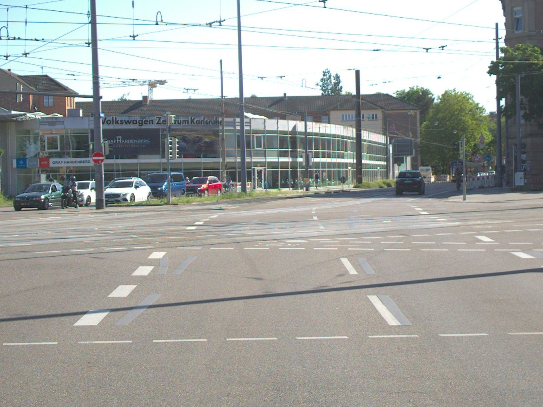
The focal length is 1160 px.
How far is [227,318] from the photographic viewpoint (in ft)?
42.5

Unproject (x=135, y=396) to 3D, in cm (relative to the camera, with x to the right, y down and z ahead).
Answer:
(-97, 137, 831)

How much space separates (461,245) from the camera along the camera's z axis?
2425 centimetres

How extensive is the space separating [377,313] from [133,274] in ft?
19.5

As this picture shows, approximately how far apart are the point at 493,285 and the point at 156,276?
16.7 feet

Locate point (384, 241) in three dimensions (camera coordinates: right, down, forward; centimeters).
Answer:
(245, 81, 2516)

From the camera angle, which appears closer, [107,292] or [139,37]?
[107,292]

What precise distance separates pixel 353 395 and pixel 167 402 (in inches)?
53.0

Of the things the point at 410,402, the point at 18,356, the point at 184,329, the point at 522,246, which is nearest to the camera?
the point at 410,402

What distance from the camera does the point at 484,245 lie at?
24180 mm

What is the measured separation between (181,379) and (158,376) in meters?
0.27

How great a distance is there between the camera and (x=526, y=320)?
1298 centimetres

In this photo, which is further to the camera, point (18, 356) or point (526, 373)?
point (18, 356)

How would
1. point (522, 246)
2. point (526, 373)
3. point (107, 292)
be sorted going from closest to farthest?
point (526, 373) → point (107, 292) → point (522, 246)

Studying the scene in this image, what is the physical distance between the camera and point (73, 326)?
12381mm

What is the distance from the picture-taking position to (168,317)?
42.7ft

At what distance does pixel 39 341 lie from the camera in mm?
11141

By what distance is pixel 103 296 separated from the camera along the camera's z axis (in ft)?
50.5

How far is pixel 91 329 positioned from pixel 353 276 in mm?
6496

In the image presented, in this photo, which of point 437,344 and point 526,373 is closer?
point 526,373

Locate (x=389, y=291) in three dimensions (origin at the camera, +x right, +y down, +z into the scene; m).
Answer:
(1.61, 1.19, 15.90)

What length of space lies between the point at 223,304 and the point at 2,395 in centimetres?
612

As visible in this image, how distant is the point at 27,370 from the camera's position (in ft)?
30.9
